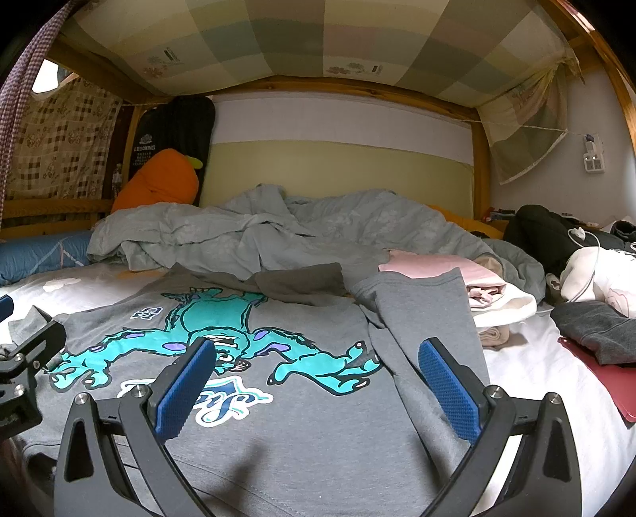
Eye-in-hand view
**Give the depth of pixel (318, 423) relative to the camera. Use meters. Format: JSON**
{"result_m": 0.161}

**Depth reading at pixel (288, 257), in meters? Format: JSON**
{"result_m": 0.587}

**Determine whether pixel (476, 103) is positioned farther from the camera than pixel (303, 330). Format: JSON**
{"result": true}

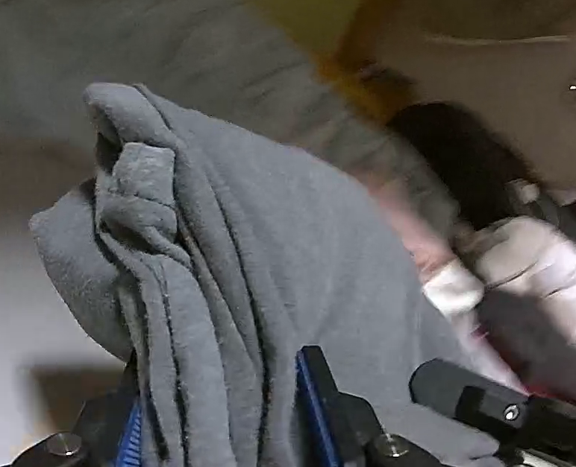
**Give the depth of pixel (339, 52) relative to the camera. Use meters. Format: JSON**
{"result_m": 1.439}

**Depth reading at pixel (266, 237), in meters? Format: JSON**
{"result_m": 0.131}

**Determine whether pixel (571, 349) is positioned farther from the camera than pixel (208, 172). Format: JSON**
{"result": true}

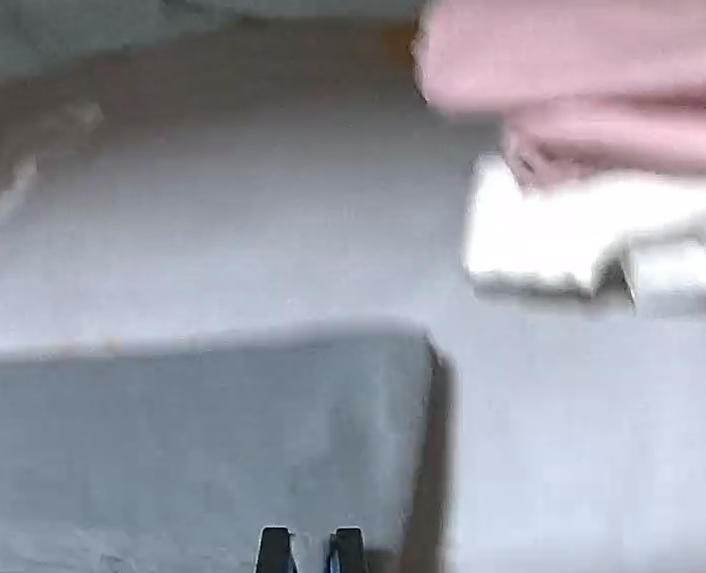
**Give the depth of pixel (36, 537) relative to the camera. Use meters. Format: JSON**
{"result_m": 0.177}

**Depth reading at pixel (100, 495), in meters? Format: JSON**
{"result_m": 0.189}

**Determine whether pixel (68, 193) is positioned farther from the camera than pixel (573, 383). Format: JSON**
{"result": true}

